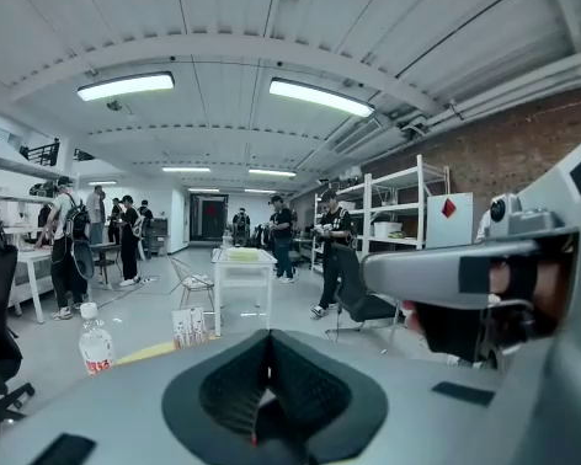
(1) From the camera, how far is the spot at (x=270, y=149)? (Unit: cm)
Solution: about 400.0 cm
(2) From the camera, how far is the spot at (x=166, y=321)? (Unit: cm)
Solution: about 166.7 cm
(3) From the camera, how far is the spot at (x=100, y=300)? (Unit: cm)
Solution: about 166.0 cm
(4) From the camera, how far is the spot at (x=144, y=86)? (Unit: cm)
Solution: about 125.9 cm
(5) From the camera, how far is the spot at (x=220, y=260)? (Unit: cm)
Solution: about 157.4 cm
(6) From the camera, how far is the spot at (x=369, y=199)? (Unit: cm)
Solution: about 280.2 cm
